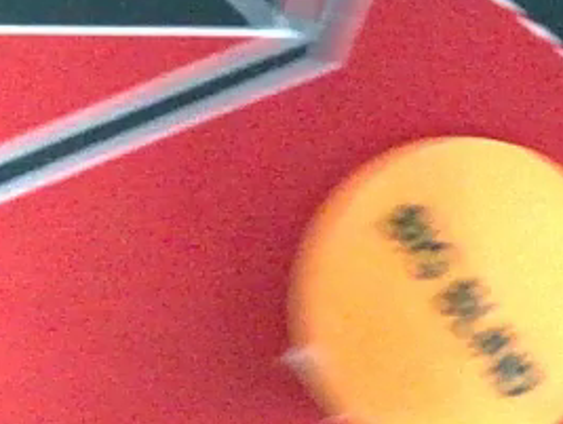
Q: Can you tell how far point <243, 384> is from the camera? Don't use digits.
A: Thirteen centimetres.
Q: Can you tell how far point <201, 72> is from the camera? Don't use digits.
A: Twelve centimetres.
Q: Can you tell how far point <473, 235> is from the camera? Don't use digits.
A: Twelve centimetres.
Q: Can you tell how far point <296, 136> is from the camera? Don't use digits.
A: Twelve centimetres.
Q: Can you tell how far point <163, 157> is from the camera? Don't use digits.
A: Twelve centimetres.
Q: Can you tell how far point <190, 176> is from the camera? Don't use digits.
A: Twelve centimetres.
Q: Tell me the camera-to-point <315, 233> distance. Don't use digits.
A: Twelve centimetres.
